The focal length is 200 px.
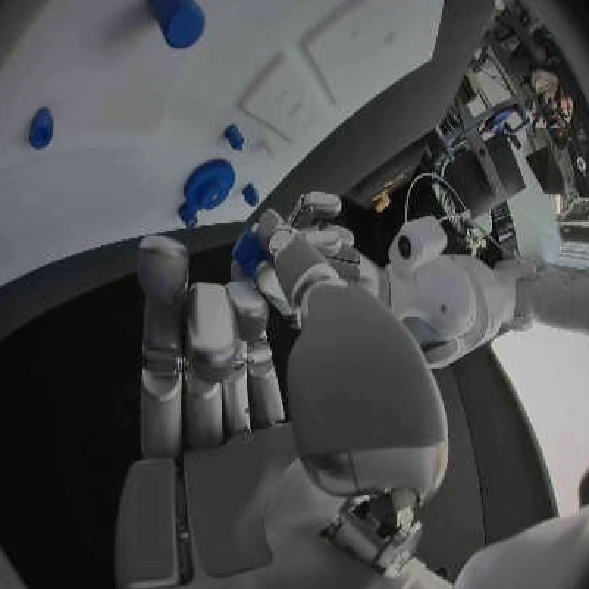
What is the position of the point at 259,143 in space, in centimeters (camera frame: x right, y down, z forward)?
(-3.8, -13.9, 20.0)

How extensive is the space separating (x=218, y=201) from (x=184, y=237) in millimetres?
111

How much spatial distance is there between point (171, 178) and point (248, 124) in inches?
3.42

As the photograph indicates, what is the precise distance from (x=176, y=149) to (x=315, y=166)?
0.28 m

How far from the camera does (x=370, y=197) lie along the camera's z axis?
1.71 m

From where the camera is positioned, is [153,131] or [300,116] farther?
[300,116]

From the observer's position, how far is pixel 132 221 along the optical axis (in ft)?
0.53

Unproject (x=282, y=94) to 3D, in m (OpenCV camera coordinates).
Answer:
(-0.009, -0.146, 0.147)

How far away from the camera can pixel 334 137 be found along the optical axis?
0.29 m

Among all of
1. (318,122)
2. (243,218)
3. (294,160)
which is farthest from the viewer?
(243,218)

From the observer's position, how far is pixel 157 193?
16.1cm

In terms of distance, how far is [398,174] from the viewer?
1.38m

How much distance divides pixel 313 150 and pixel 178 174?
0.719 feet

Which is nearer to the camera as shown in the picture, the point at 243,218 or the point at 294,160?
the point at 294,160

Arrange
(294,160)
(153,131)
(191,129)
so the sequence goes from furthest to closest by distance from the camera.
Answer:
1. (294,160)
2. (191,129)
3. (153,131)

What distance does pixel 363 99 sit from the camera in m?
0.22

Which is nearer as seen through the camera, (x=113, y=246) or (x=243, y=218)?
(x=113, y=246)

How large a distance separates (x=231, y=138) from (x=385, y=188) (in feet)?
5.95

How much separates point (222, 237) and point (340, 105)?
0.951 feet

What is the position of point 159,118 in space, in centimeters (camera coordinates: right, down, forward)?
(-9.3, -10.2, 9.9)

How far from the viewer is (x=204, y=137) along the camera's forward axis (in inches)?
5.77

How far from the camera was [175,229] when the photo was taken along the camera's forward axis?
243 millimetres

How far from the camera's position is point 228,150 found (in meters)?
0.18
